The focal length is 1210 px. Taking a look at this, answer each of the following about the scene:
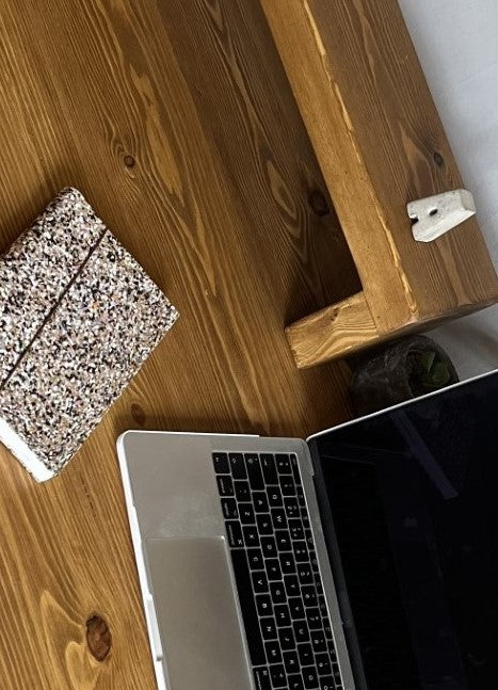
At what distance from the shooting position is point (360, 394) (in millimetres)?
1289

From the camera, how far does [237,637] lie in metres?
1.03

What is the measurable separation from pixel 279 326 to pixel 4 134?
0.35 m

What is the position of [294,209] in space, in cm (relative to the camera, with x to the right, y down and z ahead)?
(5, -14, 134)

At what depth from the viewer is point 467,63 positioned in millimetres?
1364

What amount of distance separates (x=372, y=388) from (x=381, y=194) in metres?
0.22

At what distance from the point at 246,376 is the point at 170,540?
231 millimetres

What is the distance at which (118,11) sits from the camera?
1.21 metres

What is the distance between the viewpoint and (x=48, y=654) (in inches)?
35.4

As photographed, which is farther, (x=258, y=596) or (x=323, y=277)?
(x=323, y=277)

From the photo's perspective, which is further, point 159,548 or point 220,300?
point 220,300

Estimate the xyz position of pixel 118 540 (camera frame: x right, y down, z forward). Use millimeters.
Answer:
(-106, 159, 977)

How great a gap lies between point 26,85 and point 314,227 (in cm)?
39

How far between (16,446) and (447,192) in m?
0.50

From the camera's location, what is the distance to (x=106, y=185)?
111 cm

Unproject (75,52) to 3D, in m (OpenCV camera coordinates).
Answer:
(-0.16, -0.26, 1.14)

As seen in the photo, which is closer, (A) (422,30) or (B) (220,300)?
(B) (220,300)

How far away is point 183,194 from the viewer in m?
1.19

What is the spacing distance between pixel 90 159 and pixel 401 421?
0.38m

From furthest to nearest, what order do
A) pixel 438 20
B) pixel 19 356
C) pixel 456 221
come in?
pixel 438 20 > pixel 456 221 > pixel 19 356

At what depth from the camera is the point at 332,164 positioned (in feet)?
3.82

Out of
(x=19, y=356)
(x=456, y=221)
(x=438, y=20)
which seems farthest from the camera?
(x=438, y=20)

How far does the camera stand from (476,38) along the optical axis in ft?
4.44
